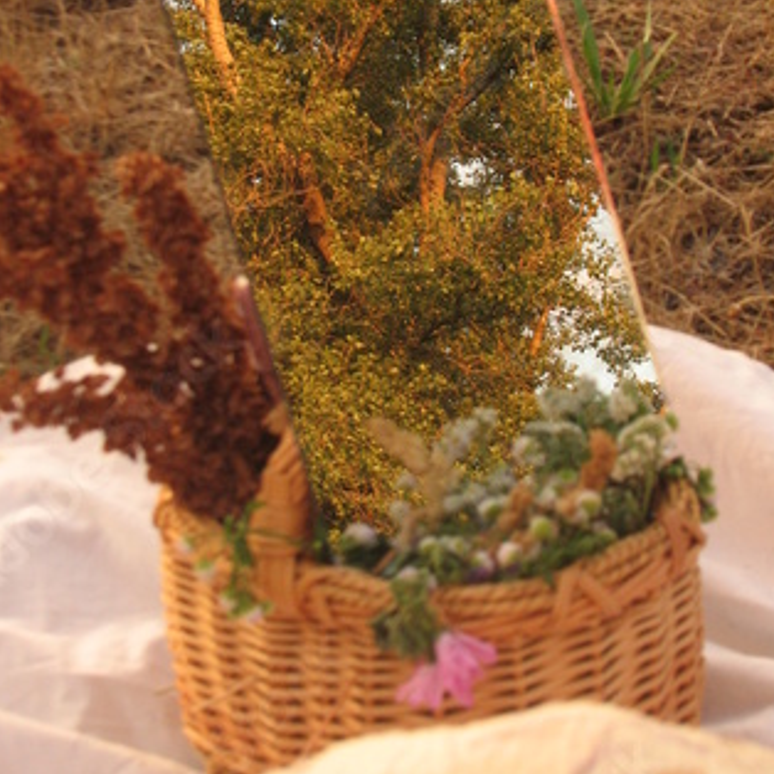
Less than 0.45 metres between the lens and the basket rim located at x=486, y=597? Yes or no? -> No.
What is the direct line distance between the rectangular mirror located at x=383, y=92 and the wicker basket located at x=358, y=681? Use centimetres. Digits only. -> 30
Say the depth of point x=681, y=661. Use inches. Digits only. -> 46
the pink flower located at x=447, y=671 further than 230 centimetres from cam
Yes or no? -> No.
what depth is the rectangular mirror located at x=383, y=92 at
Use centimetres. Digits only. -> 121
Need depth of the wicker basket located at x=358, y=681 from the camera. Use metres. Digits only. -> 1.10
